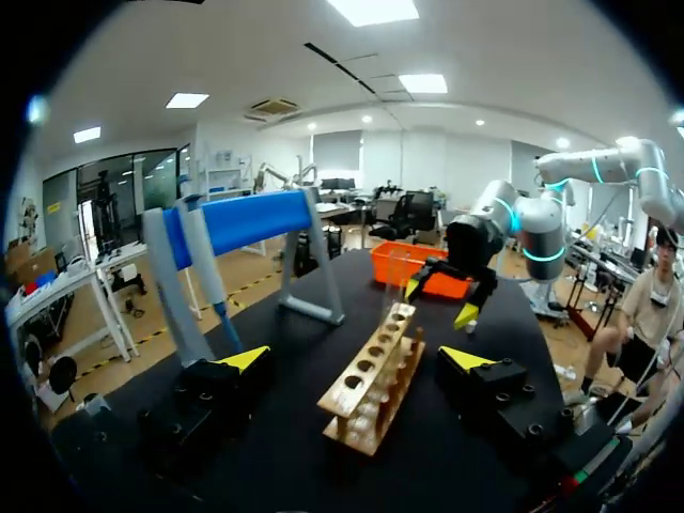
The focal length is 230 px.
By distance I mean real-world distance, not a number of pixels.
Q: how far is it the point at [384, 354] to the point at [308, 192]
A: 30.2 cm
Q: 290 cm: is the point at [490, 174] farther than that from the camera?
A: yes
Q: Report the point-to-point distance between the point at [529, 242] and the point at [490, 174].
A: 500.4 cm
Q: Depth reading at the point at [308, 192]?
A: 39.5 cm
